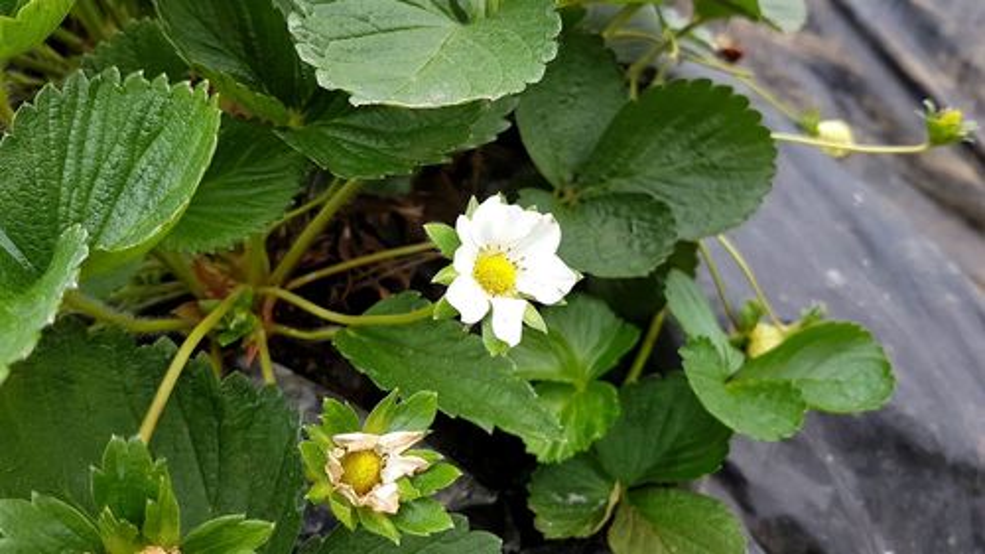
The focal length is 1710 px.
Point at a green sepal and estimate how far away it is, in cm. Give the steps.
Location: (422, 517)
Edge pixels: (393, 517), (450, 517)
Span in the image = 450 − 393 = 57 px
Actual span ≈ 1.1 cm
Depth = focal length × actual span ÷ span in the image = 1710 × 1.1 ÷ 57 = 33.0 cm
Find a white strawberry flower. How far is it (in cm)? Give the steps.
Location: (507, 267)
Edge pixels: (497, 338), (517, 206)
Span in the image = √((517 − 497)² + (338 − 206)²) = 134 px
Actual span ≈ 2.7 cm
Depth = focal length × actual span ÷ span in the image = 1710 × 2.7 ÷ 134 = 34.5 cm
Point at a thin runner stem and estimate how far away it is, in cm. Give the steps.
Location: (184, 361)
Edge pixels: (140, 438), (237, 288)
Span in the image = √((237 − 140)² + (438 − 288)²) = 179 px
Actual span ≈ 4.1 cm
Depth = focal length × actual span ÷ span in the image = 1710 × 4.1 ÷ 179 = 39.2 cm
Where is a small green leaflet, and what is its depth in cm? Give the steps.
Location: (446, 371)
Edge pixels: (349, 328), (558, 426)
Span in the image = √((558 − 349)² + (426 − 328)²) = 231 px
Actual span ≈ 5.1 cm
Depth = focal length × actual span ÷ span in the image = 1710 × 5.1 ÷ 231 = 37.8 cm
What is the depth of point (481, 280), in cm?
34.5
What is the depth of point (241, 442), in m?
0.367
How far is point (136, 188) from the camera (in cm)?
34.3
